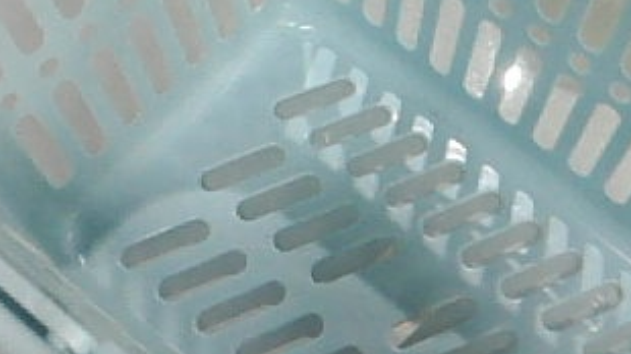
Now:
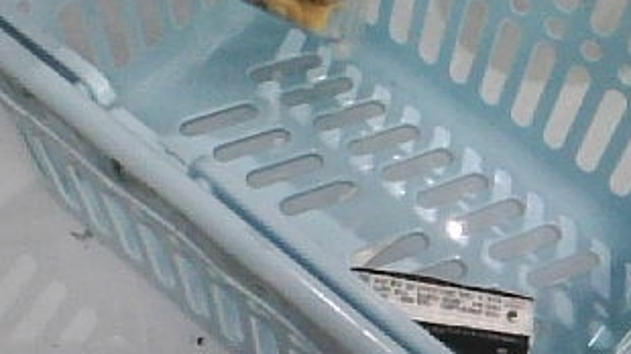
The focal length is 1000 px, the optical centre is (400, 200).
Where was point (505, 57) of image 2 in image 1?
[563, 109]
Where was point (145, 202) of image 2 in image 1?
out of view
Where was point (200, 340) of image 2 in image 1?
out of view
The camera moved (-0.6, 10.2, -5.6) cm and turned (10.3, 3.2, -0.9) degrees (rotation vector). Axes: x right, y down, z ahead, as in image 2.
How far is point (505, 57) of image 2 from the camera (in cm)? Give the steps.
In image 1: (563, 109)
Lens distortion: small
With the camera's turn undone = (563, 109) rotated by (-10.3, -3.2, 0.9) degrees = (506, 291)
Disparity in y = 291 − 57 = 234 px
Pixels from centre = 291 − 200 = 91 px
Depth = (focal length × move down − pixels from centre × move ahead) ÷ disparity = (1000 × 10.2 − 91 × (-5.6)) ÷ 234 = (10200 − (-509.6)) ÷ 234 = 10709.6 ÷ 234 = 45.8 cm
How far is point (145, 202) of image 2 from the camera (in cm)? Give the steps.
In image 1: out of view, so can't triangulate
Estimated depth ≈ 27.1 cm
